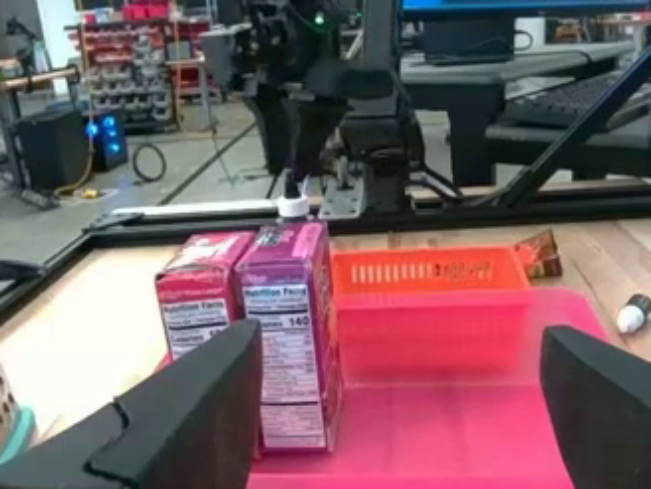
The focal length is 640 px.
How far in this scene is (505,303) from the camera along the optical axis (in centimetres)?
43.7

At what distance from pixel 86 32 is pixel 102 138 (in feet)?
2.70

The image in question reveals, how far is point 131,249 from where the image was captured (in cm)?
81.3

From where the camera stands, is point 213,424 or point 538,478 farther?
point 538,478

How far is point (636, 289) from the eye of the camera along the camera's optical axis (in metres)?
0.59

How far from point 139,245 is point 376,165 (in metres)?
0.32

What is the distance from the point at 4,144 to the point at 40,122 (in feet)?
1.19

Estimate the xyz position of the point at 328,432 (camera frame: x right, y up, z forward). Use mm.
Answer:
(2, -122, 418)

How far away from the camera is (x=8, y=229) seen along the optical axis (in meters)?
3.30

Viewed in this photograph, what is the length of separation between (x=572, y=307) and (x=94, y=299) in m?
0.49

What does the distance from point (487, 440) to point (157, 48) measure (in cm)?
443.2

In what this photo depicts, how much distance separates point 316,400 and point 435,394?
0.10 m

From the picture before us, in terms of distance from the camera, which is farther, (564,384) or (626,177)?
(626,177)

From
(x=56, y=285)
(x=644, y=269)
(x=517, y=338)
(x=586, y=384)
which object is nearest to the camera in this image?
(x=586, y=384)

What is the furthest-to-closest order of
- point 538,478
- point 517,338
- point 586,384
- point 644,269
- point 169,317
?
point 644,269
point 517,338
point 169,317
point 538,478
point 586,384

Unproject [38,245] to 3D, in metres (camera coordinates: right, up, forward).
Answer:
(-1.344, -0.004, 3.050)

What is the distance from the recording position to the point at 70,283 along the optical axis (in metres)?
0.73

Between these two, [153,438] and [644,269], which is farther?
[644,269]

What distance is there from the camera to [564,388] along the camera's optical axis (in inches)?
3.79

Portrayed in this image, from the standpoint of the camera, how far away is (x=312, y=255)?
1.292 ft

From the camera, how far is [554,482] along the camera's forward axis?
274mm

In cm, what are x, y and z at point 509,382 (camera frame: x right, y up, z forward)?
(13.5, -10.1, 46.7)

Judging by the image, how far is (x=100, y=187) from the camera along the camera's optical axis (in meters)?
3.74
